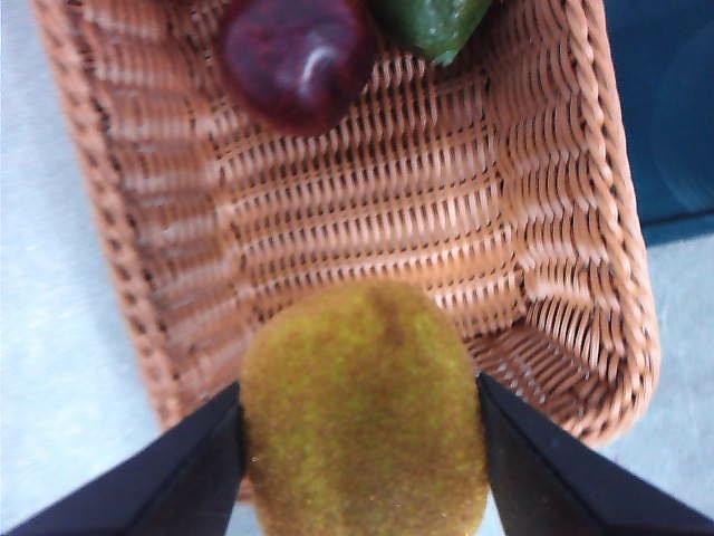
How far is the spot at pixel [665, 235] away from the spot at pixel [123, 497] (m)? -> 0.248
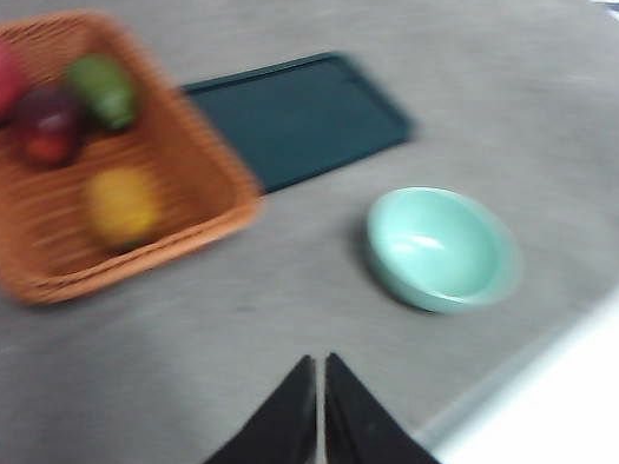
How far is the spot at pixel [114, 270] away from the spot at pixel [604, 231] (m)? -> 0.506
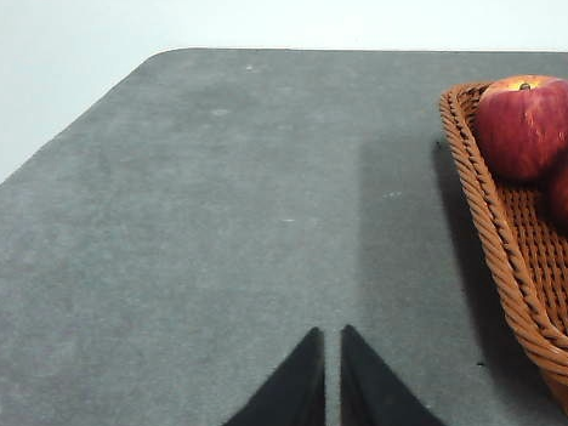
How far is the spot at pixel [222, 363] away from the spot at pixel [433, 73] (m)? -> 0.458
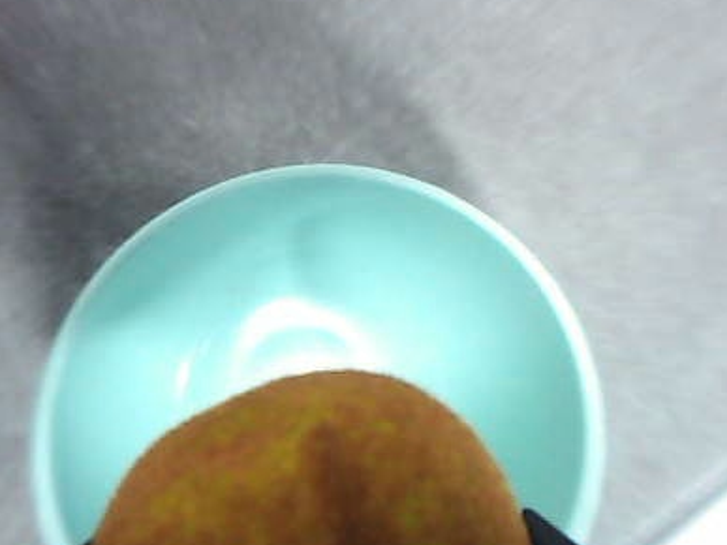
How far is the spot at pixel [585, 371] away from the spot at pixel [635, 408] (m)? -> 0.073
